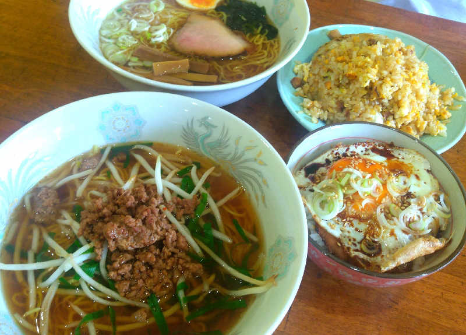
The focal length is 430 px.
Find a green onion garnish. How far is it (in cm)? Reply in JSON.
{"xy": [217, 306], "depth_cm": 27.4}
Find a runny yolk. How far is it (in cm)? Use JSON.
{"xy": [356, 165], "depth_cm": 34.2}
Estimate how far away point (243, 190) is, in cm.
32.0
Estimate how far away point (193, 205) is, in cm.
30.2
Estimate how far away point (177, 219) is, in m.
0.294
